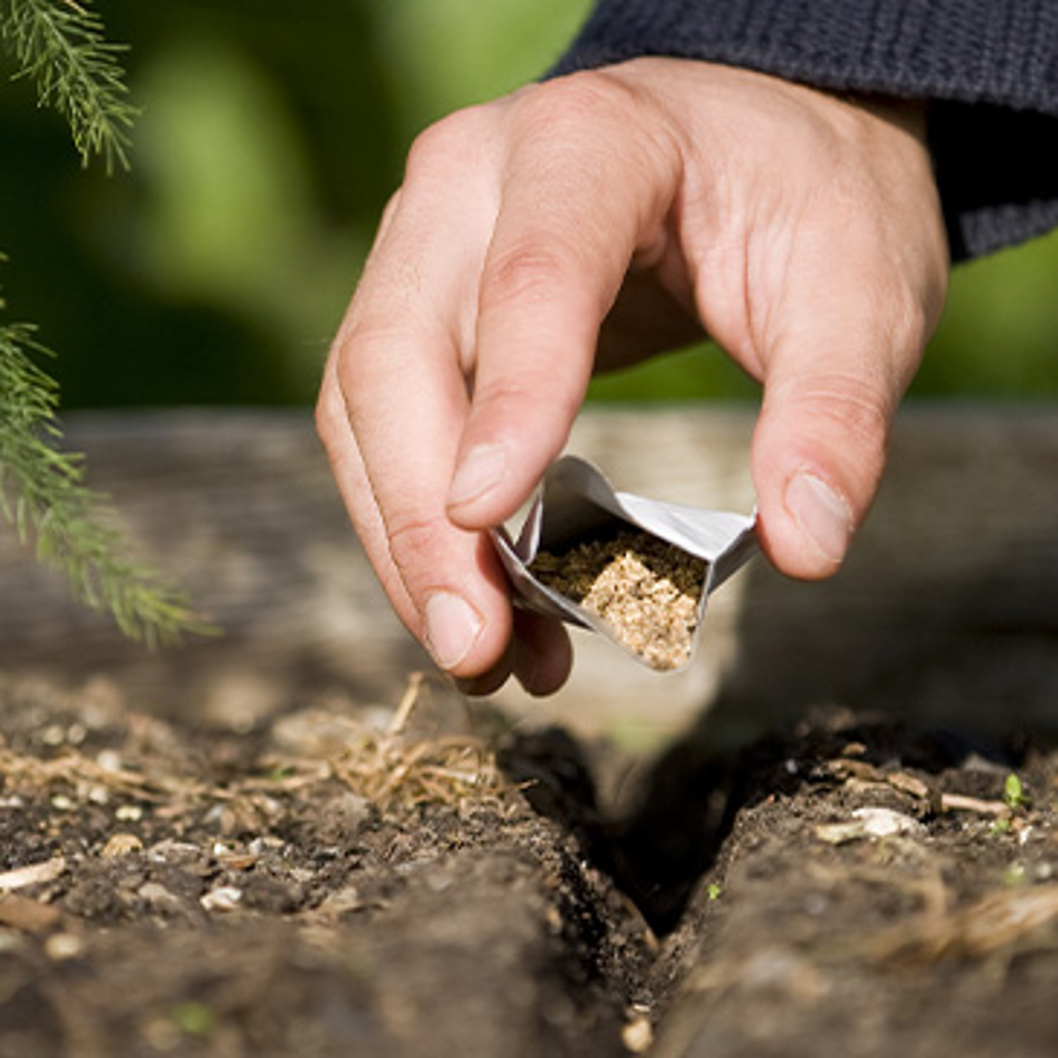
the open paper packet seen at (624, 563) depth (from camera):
59 centimeters
